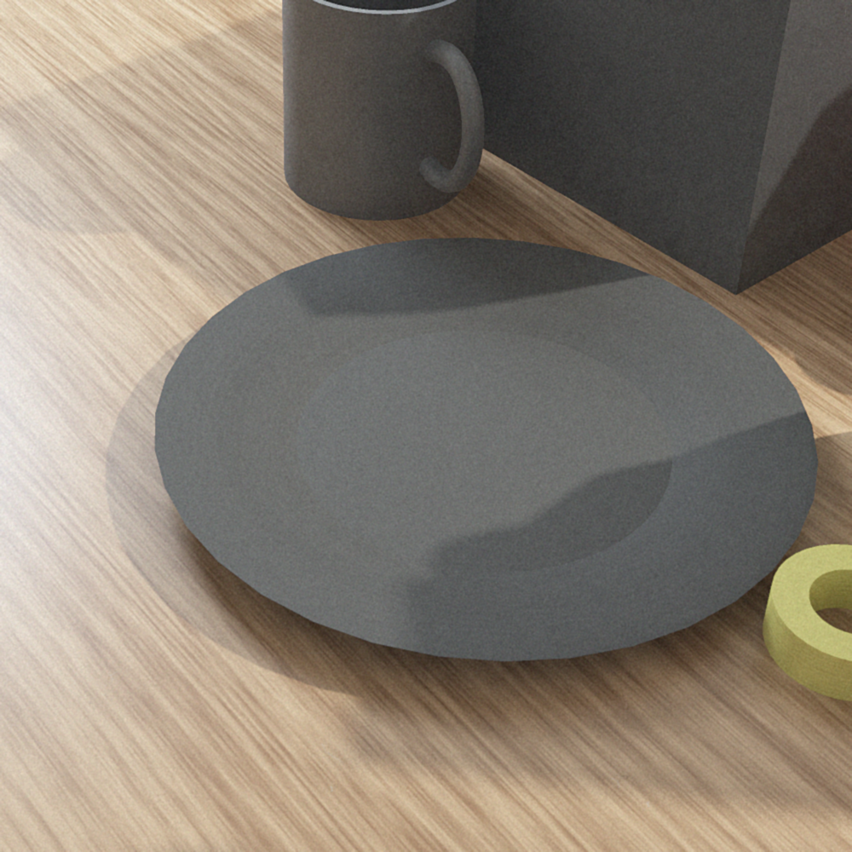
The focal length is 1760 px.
Camera-to-mug at pixel (x=380, y=105) range?
77.7 centimetres from the camera.
Is the surface at (x=601, y=152) farther from the camera than the surface at (x=78, y=827)?
yes
Please report the distance between the lens and the plate at pixel (x=486, y=449).
Roughly 68.4 centimetres from the viewpoint.
